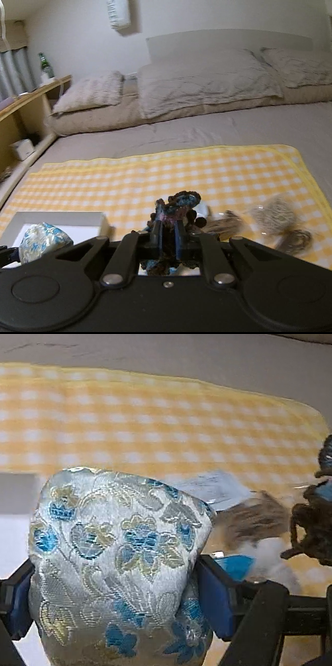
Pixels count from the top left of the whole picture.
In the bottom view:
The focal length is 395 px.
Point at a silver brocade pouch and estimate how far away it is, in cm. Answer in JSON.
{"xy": [123, 554], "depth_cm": 11.5}
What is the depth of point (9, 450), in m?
0.431
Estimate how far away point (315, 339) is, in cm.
106.1
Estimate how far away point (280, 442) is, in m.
0.582
